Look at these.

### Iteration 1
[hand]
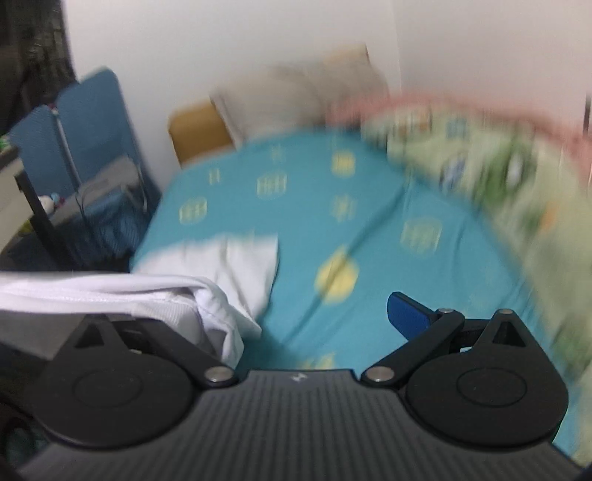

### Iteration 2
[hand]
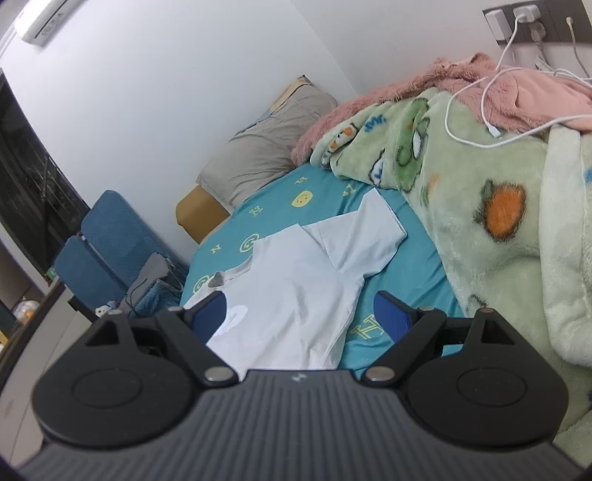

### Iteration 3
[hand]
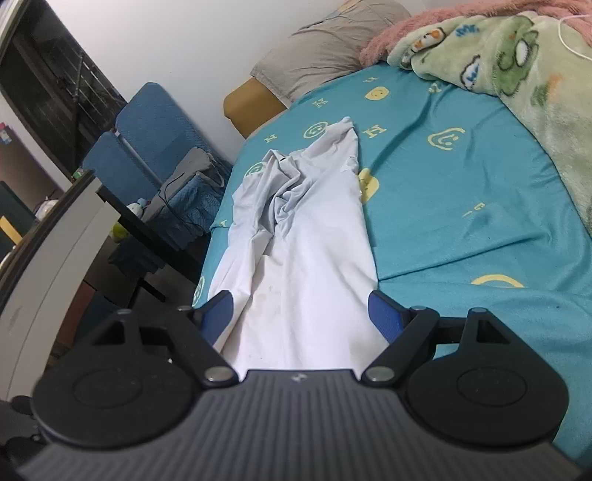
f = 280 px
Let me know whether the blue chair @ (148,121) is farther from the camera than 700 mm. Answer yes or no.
yes
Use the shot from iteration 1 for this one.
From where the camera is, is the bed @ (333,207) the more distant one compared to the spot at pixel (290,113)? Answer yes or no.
no
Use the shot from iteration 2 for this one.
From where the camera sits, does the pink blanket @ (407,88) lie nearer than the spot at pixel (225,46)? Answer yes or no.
yes
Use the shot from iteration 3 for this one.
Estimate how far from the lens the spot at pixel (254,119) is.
1114 mm
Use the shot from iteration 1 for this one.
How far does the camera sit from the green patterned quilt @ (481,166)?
453 mm
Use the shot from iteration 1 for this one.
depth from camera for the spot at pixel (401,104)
697 mm
